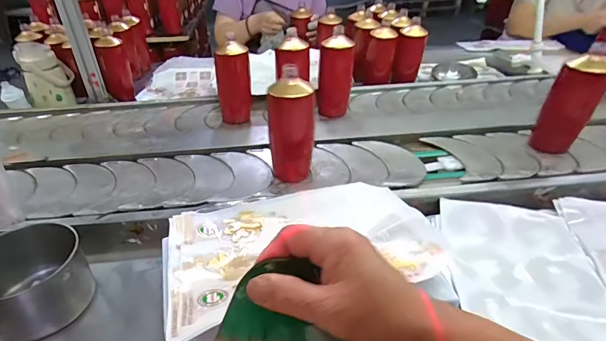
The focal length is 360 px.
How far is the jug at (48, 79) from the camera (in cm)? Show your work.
Opposite edges: (32, 41), (60, 107)
Actual size ≈ 20.3 cm
Apparent size = √((60 - 32)² + (107 - 41)²) = 72 px
Depth = focal length × actual size / apparent size = 360 × 20.3 / 72 = 101.5 cm
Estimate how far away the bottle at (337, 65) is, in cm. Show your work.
Opposite edges: (339, 24), (333, 118)
Actual size ≈ 23.7 cm
Apparent size = √((339 - 333)² + (118 - 24)²) = 94 px
Depth = focal length × actual size / apparent size = 360 × 23.7 / 94 = 90.8 cm
